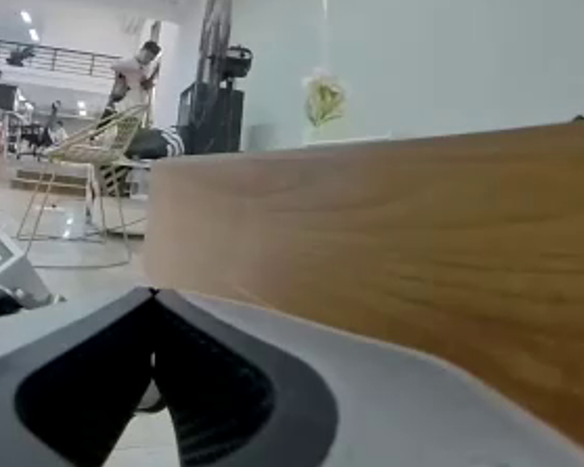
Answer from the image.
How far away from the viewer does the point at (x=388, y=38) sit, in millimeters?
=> The camera is separated from the point at (x=388, y=38) by 1308 millimeters.
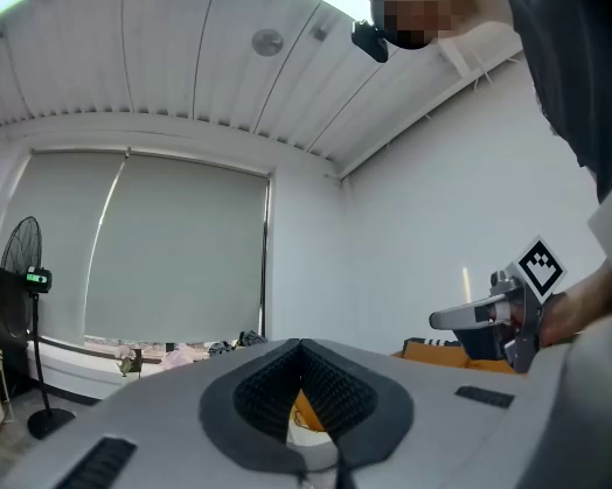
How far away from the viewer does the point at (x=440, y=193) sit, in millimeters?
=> The camera is separated from the point at (x=440, y=193) by 1370 millimeters.
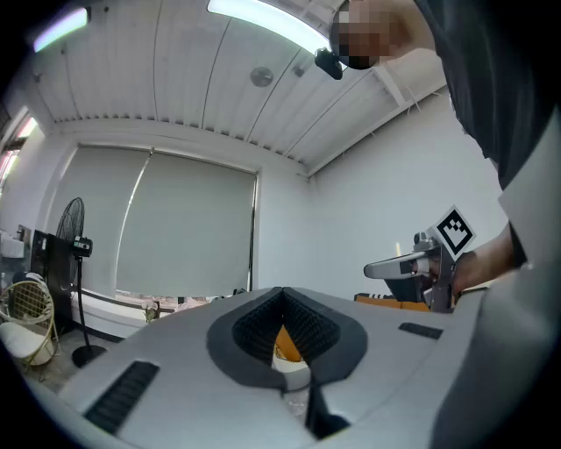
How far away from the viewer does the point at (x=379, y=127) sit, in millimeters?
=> The camera is separated from the point at (x=379, y=127) by 1400 millimeters.
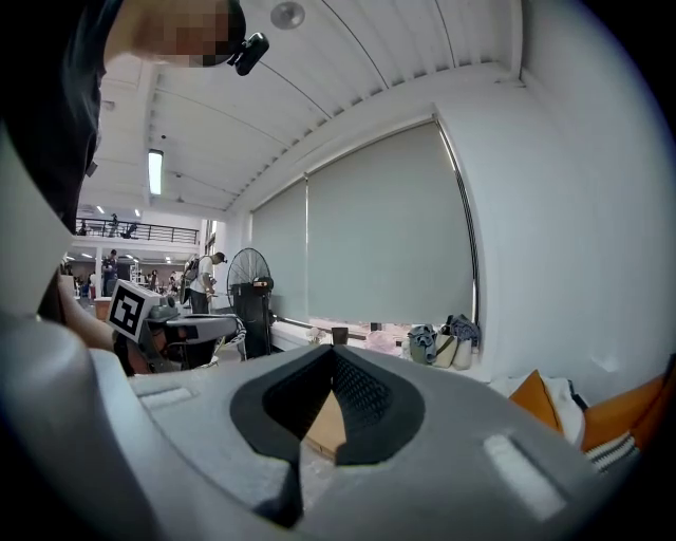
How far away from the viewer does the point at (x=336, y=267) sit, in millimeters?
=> The camera is separated from the point at (x=336, y=267) by 1756 millimeters.
